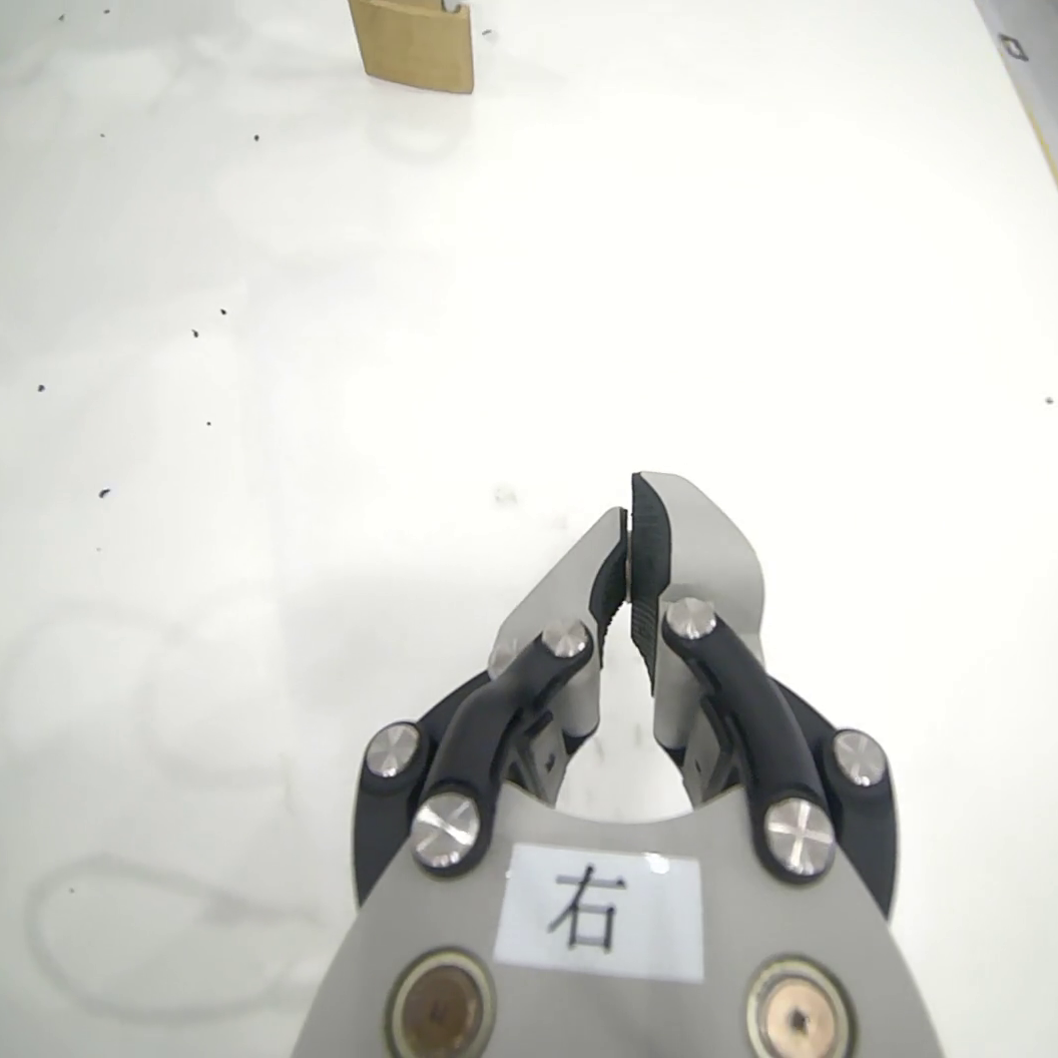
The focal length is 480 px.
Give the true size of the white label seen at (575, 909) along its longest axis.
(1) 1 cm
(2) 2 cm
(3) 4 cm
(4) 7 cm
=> 2
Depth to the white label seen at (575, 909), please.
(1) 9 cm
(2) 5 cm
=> 2
